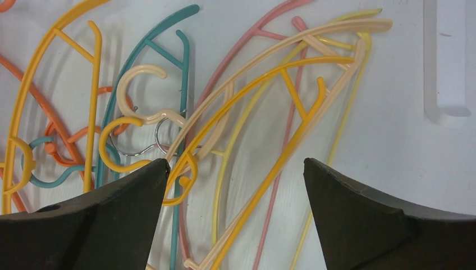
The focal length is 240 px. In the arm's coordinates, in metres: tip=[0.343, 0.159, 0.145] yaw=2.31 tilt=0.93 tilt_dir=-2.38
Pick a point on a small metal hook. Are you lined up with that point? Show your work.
Small metal hook: pixel (156, 135)
Spot straight below the gripper: (240, 155)
Offset right in the image ≈ -0.098 m
Offset up in the image ≈ 0.023 m
Image right, in the arm's axes = (cos(yaw), sin(yaw)) = (cos(2.31), sin(2.31)) = (-0.674, 0.739)
Image up, in the arm's axes = (-sin(yaw), cos(yaw)) = (-0.739, -0.674)
Move = offset right × image right + offset up × image up = -0.098 × (-0.674, 0.739) + 0.023 × (-0.739, -0.674) = (0.049, -0.088) m
New position = tip + move = (0.343, 0.159) + (0.049, -0.088) = (0.392, 0.071) m
Distance to move = √(0.049² + (-0.088)²) = 0.101 m
Lined up (within 0.02 m)? 0.101 ≥ 0.02, so no
